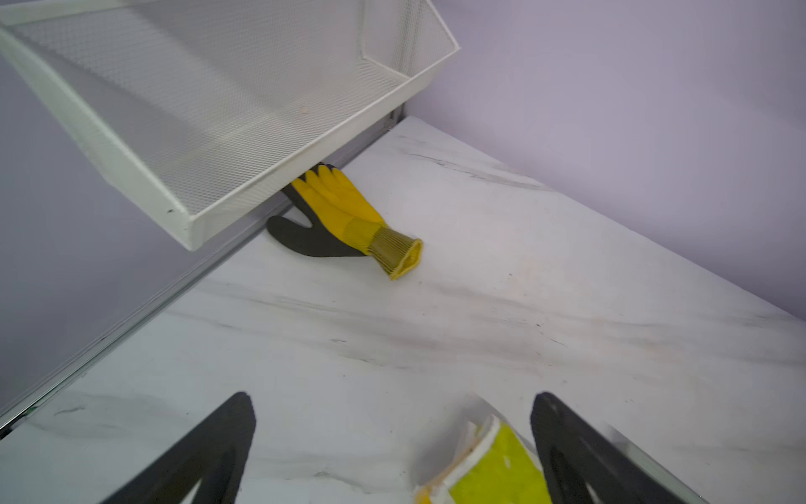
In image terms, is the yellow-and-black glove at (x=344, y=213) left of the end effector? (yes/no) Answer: Yes
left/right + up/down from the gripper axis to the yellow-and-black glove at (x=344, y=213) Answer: 7.3 cm to the left, 4.3 cm down.
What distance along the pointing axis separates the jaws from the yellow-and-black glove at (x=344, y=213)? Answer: Roughly 29.2 cm.
